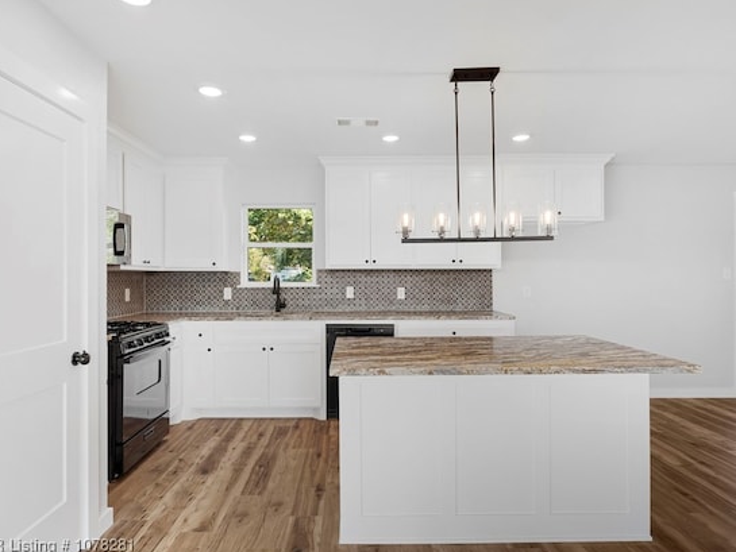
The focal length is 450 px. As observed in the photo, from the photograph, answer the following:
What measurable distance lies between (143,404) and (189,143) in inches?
83.5

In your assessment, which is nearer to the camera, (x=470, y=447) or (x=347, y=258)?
(x=470, y=447)

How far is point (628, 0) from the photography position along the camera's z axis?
6.03 ft

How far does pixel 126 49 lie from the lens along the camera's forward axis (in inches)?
84.4

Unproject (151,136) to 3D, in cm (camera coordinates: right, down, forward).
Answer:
(-173, -111, 355)

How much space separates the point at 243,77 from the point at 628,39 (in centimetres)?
195

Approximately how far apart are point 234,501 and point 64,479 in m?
0.92

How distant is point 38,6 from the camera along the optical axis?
178cm

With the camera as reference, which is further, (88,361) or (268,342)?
(268,342)

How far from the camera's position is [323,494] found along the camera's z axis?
8.63ft

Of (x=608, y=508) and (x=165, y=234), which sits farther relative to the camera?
(x=165, y=234)

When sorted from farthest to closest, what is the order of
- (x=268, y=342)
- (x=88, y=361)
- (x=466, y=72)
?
(x=268, y=342), (x=466, y=72), (x=88, y=361)

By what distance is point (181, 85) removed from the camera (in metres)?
2.60

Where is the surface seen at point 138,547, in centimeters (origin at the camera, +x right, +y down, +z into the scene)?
(-108, 128, 210)

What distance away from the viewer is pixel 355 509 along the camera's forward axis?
2.14 metres

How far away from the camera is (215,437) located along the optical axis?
139 inches

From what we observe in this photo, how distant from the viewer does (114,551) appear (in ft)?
6.79

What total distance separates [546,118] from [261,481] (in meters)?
3.10

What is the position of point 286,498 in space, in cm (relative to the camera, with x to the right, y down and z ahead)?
(-47, 128, 258)

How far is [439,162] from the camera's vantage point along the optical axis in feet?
14.0

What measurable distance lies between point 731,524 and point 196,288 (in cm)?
441

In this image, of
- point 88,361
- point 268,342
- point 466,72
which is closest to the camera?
point 88,361

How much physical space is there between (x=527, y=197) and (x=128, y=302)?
12.8 ft
